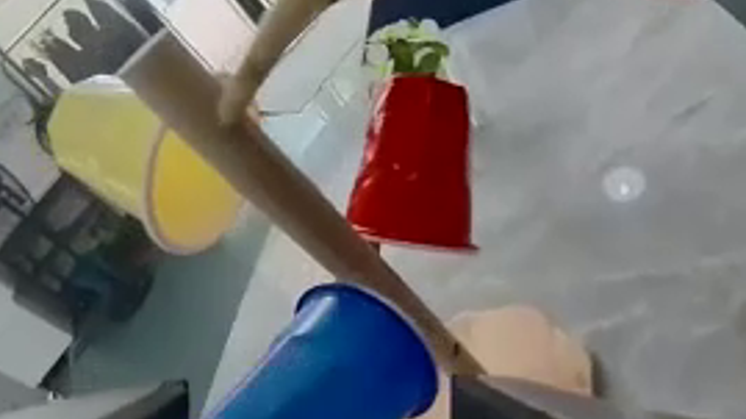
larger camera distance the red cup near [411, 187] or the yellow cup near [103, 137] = The red cup.
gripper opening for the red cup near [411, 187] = 4.7 centimetres.
